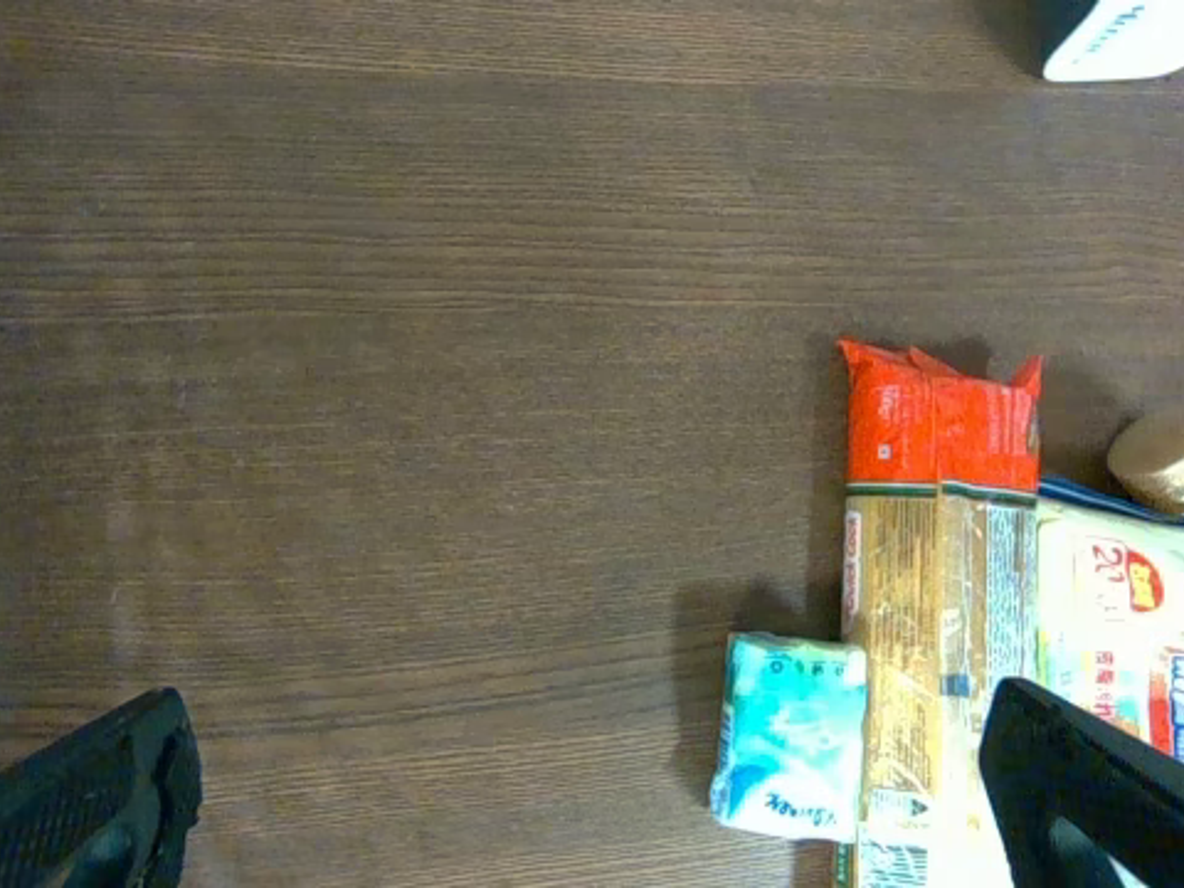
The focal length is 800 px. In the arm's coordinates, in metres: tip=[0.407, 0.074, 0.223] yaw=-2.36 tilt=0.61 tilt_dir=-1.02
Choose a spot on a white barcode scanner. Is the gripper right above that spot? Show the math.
White barcode scanner: at (1111, 38)
Where the gripper would land: (500, 603)
Error right in the picture: about 0.275 m
Error up in the picture: about 0.260 m
Picture right, in the arm's axes = (cos(yaw), sin(yaw)) = (cos(-2.36), sin(-2.36)) = (-0.710, -0.704)
Picture up, in the arm's axes = (-sin(yaw), cos(yaw)) = (0.704, -0.710)
Move = error right * picture right + error up * picture up = 0.275 * (-0.710, -0.704) + 0.260 * (0.704, -0.710) = (-0.012, -0.378) m
Goal = tip + move = (0.407, 0.074) + (-0.012, -0.378) = (0.395, -0.304) m
Distance to move = sqrt((-0.012)^2 + (-0.378)^2) = 0.378 m
Lined up (within 0.02 m)? 0.378 >= 0.02, so no
